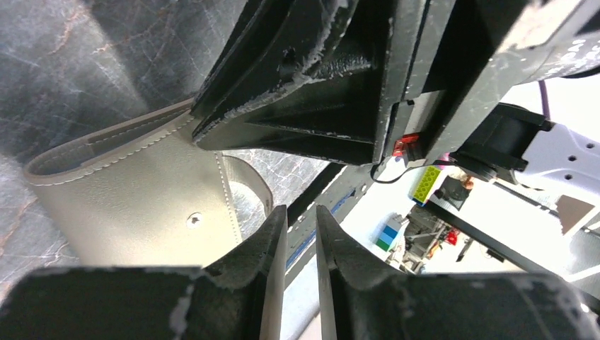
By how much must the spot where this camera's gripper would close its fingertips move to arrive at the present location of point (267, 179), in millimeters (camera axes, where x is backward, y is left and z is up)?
(-85, 27, 12)

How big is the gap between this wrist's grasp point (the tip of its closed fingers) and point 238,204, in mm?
85

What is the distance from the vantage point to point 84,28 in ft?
0.33

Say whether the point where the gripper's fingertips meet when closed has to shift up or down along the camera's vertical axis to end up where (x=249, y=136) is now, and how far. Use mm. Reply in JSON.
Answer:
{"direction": "up", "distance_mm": 33}

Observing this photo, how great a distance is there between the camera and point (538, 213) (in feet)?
11.52

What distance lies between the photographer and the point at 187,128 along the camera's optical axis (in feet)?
0.45

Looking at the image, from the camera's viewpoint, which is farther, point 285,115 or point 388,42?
point 285,115

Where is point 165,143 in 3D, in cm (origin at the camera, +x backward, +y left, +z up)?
(-12.9, 5.9, 1.2)

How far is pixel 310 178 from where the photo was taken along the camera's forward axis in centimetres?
29.2

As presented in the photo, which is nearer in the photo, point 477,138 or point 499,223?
point 477,138

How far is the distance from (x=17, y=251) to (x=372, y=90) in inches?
5.85

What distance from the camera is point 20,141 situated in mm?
103

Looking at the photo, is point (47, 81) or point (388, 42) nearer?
point (388, 42)

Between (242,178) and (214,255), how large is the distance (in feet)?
0.16

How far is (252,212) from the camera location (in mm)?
242

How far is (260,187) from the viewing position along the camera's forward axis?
0.20m

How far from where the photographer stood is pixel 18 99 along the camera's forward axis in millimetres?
97

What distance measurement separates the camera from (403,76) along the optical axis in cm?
6.9

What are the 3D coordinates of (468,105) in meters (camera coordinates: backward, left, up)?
(-0.074, -0.040, 0.016)

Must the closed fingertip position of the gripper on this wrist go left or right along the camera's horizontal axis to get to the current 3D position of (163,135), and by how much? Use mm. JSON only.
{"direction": "left", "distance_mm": 57}

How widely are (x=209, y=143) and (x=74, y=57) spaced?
0.06 meters

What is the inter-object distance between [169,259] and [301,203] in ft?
0.56

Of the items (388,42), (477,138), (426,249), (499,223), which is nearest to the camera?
(388,42)

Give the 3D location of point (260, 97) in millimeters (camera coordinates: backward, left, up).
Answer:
(-91, 13, 22)

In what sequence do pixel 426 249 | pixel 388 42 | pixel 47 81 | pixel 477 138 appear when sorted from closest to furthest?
pixel 388 42 < pixel 47 81 < pixel 477 138 < pixel 426 249

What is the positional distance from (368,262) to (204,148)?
0.305ft
